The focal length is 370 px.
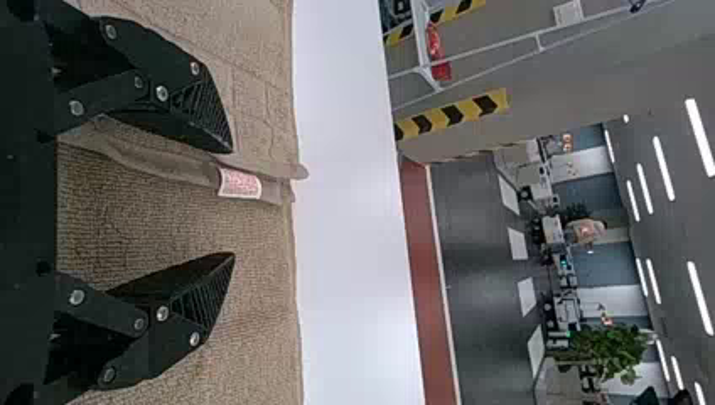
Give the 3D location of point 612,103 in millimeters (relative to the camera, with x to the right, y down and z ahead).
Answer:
(1454, -565, 2110)

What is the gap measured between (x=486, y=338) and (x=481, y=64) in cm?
298.2

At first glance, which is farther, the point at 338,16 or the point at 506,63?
the point at 506,63

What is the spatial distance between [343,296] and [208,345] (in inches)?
5.69

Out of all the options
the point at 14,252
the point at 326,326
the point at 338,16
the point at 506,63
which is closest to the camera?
the point at 14,252

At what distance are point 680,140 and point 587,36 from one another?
5486mm

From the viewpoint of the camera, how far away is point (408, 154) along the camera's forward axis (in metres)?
2.66

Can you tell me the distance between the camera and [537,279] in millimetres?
8025

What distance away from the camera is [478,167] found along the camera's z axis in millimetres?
5092

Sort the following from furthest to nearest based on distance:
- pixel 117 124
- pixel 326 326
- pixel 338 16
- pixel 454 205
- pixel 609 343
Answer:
pixel 609 343 → pixel 454 205 → pixel 338 16 → pixel 326 326 → pixel 117 124

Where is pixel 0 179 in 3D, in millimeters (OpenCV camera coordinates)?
(-96, -6, 96)

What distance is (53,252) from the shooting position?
0.337 ft

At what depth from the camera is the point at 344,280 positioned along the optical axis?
1.084ft

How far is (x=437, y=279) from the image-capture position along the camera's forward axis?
298.7 cm

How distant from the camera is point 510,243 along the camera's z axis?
612.3 centimetres

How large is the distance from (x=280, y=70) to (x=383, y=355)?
0.28 meters

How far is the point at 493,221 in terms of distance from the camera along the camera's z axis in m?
5.30

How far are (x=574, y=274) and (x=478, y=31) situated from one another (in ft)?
37.48

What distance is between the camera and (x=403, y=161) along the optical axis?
279.4 cm

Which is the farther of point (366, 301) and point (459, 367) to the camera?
point (459, 367)

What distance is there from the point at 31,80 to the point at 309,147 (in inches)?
8.83

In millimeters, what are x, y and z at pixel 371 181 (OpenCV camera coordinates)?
(10, -22, 407)

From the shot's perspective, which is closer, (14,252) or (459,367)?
(14,252)
